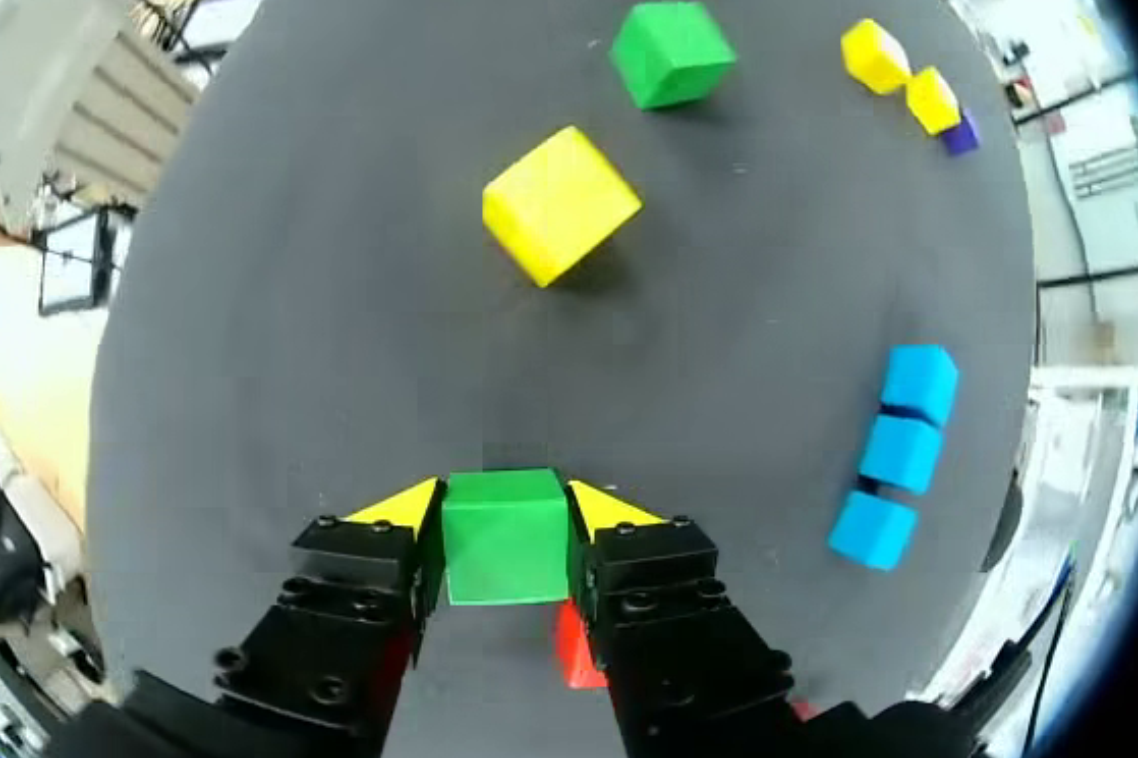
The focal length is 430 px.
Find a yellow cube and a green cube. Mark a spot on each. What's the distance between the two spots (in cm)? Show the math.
Yellow cube: pixel (558, 200), depth ≈ 10.5 cm
Green cube: pixel (672, 53), depth ≈ 11.2 cm
Offset in the image plane ≈ 6.9 cm
Depth offset = 11.2 - 10.5 = 0.7 cm
Total distance = √(offset in the image plane² + depth offset²) = √(6.9² + 0.7²) = 6.9 cm
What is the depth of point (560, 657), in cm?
11.9
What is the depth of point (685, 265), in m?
0.14
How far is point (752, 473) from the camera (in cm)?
14.0
